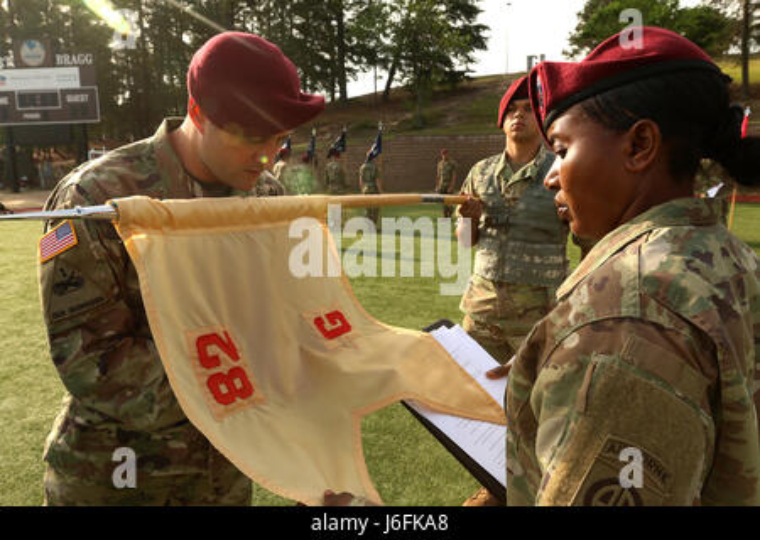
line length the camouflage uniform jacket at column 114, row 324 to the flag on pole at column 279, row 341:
0.30 m
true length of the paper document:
0.30 m
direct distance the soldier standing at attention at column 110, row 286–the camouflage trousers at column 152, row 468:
0.35 m
